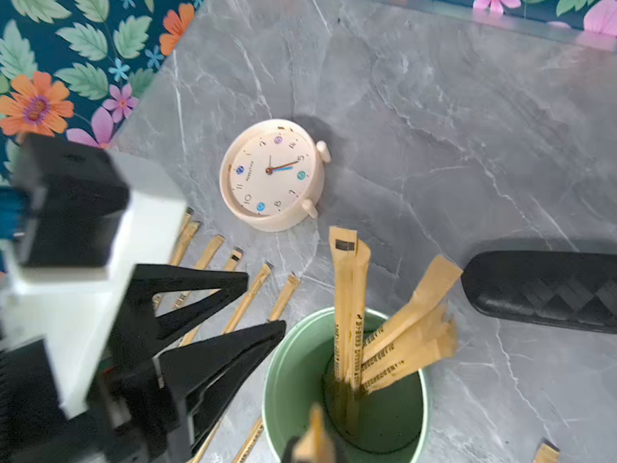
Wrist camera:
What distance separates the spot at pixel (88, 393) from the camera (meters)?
0.144m
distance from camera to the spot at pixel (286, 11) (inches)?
22.3in
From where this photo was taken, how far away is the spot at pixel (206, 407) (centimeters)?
18.3cm
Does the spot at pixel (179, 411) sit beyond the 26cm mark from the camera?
no
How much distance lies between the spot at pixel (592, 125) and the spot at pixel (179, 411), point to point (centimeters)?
44.6cm
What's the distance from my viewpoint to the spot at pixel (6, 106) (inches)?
20.4in
